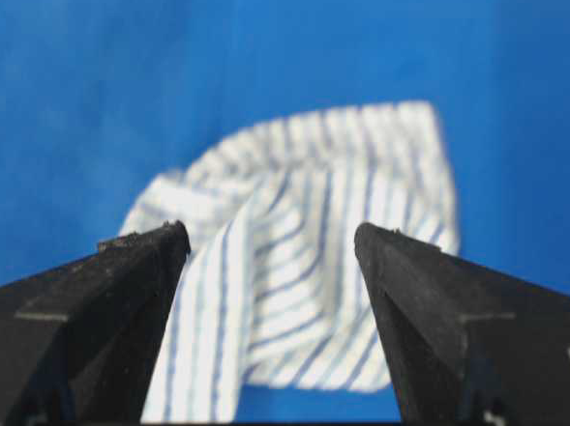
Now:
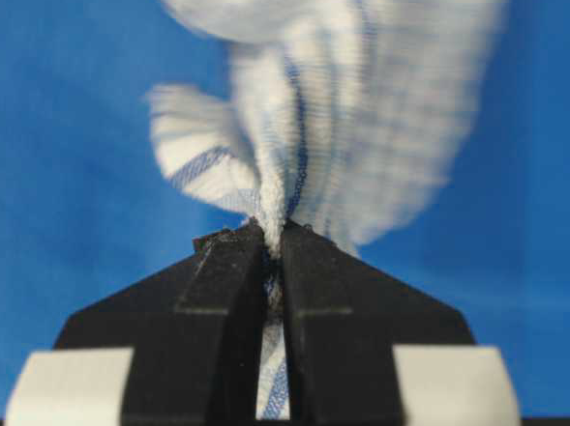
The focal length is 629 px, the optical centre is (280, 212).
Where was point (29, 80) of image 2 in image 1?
[39, 213]
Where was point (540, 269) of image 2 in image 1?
hidden
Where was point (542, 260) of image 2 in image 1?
hidden
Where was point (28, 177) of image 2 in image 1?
hidden
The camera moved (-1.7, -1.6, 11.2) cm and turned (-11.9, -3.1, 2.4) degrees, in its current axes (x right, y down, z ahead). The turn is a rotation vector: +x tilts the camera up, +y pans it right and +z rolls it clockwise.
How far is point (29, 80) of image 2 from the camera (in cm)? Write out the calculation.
Match in image 1: (39, 213)
Lens distortion: small
Corrected for the turn = (39, 213) rotated by (11.9, 3.1, -2.4) degrees = (71, 91)
Disparity in x = 71 − 29 = 42 px
Pixels from centre = 71 − 280 = -209 px
Depth = (focal length × move right − pixels from centre × move ahead) ÷ disparity = (629 × (-1.7) − (-209) × 11.2) ÷ 42 = (-1069.3 − (-2340.8)) ÷ 42 = 1271.5 ÷ 42 = 30.3 cm
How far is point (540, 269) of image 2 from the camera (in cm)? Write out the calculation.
Match in image 1: hidden, so can't triangulate
Depth ≈ 30.7 cm
